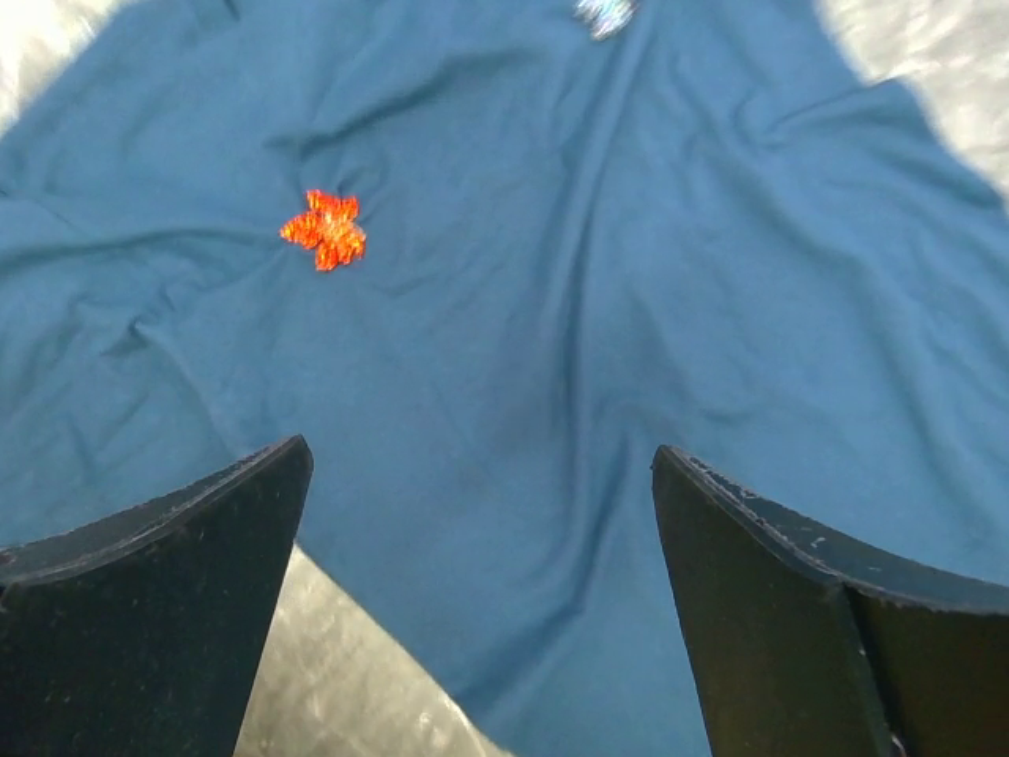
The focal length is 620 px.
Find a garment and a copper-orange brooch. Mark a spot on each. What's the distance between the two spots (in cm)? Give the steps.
Garment: pixel (656, 235), depth ≈ 37.7 cm
Copper-orange brooch: pixel (327, 229), depth ≈ 35.7 cm
Offset in the image plane ≈ 19.6 cm
Depth offset = 37.7 - 35.7 = 2.0 cm
Total distance = √(offset in the image plane² + depth offset²) = √(19.6² + 2.0²) = 19.7 cm
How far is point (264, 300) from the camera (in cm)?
35.1
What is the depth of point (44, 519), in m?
0.330
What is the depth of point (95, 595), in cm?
7.3
